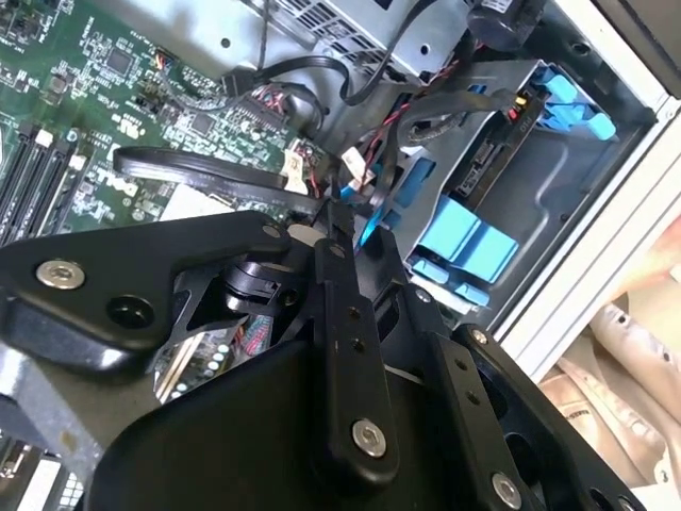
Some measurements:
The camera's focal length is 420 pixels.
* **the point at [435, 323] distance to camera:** 0.112 metres.
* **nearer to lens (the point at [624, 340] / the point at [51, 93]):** The point at [51, 93].
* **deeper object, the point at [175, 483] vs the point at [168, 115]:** The point at [168, 115].
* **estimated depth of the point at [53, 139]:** 0.252 metres.
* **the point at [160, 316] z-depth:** 0.070 metres.
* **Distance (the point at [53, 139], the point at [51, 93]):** 0.029 metres.
